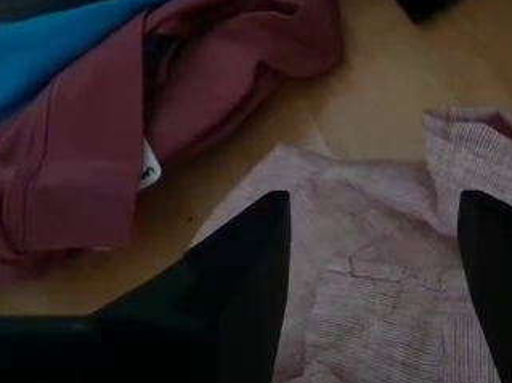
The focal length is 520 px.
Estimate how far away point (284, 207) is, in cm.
9.8
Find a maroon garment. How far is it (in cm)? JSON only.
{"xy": [42, 193], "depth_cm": 22.1}
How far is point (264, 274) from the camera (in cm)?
7.9
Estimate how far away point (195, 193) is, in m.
0.279
